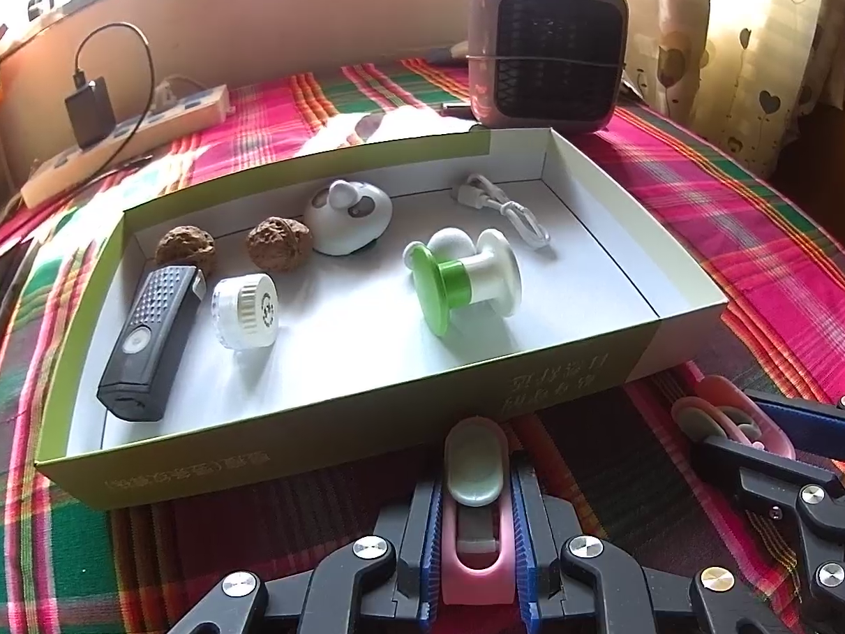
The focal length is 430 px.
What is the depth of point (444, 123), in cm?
29.8
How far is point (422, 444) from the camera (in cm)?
13.2
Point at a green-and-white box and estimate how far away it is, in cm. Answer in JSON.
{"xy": [350, 425], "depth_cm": 10.9}
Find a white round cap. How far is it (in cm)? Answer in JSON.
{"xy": [245, 313], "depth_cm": 13.3}
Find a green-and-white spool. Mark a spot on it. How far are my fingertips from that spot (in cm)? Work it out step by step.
Where the fingertips would meet: pixel (474, 466), depth ≈ 13.1 cm
Green-and-white spool: pixel (469, 278), depth ≈ 14.9 cm
Forward = object depth - fingertip depth = 14.9 - 13.1 = 1.8 cm
Right of the fingertips ≈ -0.2 cm
Down from the fingertips ≈ -6.1 cm
Total distance = √(forward² + right² + down²) = √(1.8² + (-0.2)² + (-6.1)²) = 6.4 cm
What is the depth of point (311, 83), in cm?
38.7
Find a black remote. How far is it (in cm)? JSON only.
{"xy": [148, 334], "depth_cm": 12.3}
